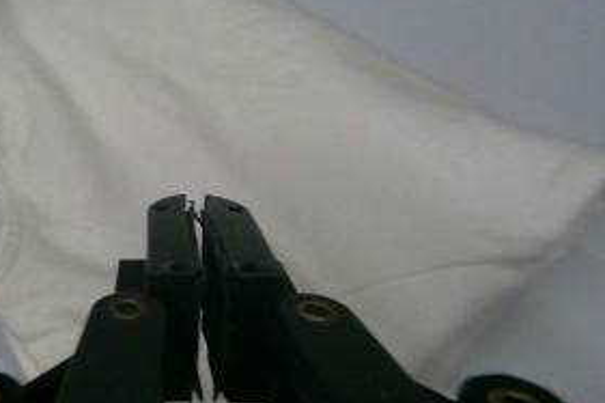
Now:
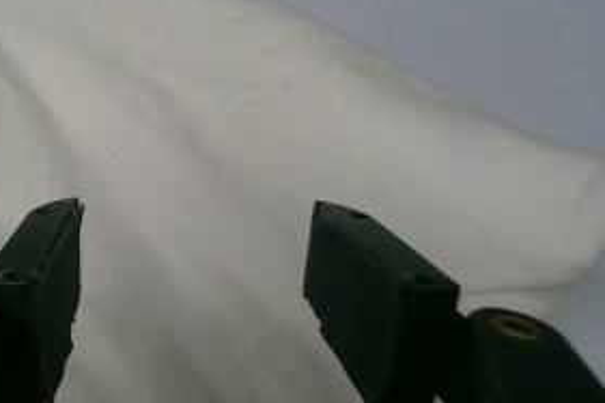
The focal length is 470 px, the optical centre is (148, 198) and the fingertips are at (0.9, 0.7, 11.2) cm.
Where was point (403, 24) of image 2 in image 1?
[405, 23]
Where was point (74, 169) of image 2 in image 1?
[102, 159]
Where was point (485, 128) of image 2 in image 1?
[471, 119]
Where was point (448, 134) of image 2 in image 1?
[437, 125]
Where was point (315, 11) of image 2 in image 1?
[323, 13]
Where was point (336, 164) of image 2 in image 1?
[336, 153]
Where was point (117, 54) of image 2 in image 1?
[140, 56]
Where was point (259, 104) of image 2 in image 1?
[268, 100]
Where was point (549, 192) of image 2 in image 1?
[525, 175]
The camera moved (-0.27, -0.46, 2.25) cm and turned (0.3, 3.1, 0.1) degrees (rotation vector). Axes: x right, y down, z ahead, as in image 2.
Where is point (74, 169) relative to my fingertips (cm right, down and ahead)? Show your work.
Match in image 1: (102, 159)
Lens distortion: small
Without the rotation = (102, 159) rotated by (-0.3, -3.1, -0.1) degrees = (76, 161)
Parallax in y = 161 - 169 = -8 px, too small to triangulate
Estimated depth ≈ 17.0 cm
Right of the camera = (x - centre x) · depth / focal length = (74 - 148) · 17.0 / 470 = -2.7 cm
Down from the camera = (y - centre y) · depth / focal length = (169 - 198) · 17.0 / 470 = -1.0 cm
From the fingertips = (right, down, depth) - fingertips = (-2.7, -1.0, 17.0) - (0.9, 0.7, 11.2) = (-3.6, -1.7, 5.8) cm
Between the fingers? no
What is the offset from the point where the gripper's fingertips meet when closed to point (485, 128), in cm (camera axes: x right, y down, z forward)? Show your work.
Match in image 1: (471, 119)
Lens distortion: small
Without the rotation = (471, 119) rotated by (-0.3, -3.1, -0.1) degrees = (434, 124)
Parallax in x = 434 - 485 = -51 px
Pixels from centre = 434 - 148 = 286 px
Depth = (focal length · move right - pixels from centre · move ahead) / parallax = (470 · (-0.27) - 286 · 2.25) / (-51) = (-126.9 - 643.5) / (-51) = -770.4 / (-51) = 15.1 cm
Right of the camera ≈ 11.0 cm
Down from the camera ≈ -2.3 cm
From the fingertips = (right, down, depth) - fingertips = (11.0, -2.3, 15.1) - (0.9, 0.7, 11.2) = (10.1, -3.0, 3.9) cm
Between the fingers? no
